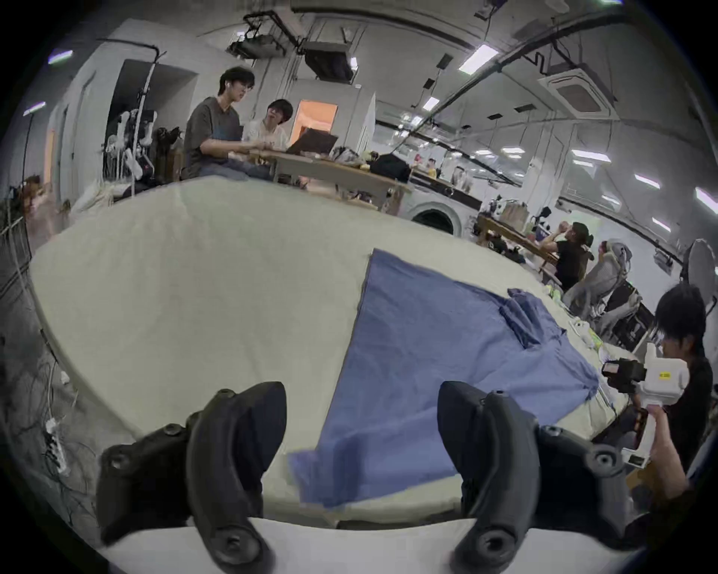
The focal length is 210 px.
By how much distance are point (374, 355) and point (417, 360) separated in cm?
6.2

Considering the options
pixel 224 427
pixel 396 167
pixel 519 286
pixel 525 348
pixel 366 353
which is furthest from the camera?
pixel 396 167

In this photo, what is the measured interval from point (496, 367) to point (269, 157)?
1.400m

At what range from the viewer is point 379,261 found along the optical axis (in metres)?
0.457

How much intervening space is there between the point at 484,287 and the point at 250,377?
25.55 inches

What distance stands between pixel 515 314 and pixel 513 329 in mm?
58

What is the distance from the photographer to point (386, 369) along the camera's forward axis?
0.246 meters

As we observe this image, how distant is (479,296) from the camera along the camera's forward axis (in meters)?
0.491

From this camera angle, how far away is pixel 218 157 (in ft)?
3.198

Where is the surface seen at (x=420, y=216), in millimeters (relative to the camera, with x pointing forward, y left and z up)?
(1403, -425, 498)

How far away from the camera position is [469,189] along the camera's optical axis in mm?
1364

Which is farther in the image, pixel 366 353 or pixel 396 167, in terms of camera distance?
pixel 396 167

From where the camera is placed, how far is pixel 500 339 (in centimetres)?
36.0

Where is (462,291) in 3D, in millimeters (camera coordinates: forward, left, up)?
(474, -246, -8)

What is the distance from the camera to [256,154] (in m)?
1.026

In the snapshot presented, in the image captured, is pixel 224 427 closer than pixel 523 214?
Yes

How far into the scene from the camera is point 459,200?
4.302 feet

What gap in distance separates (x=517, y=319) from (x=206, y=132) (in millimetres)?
1753

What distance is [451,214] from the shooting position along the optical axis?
1361 millimetres

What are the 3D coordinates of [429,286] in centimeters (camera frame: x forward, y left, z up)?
(43.6, -14.9, 0.3)

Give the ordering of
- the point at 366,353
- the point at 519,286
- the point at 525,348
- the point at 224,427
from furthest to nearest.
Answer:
the point at 519,286, the point at 525,348, the point at 366,353, the point at 224,427

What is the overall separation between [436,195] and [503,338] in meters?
1.209

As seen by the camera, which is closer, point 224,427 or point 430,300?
point 224,427
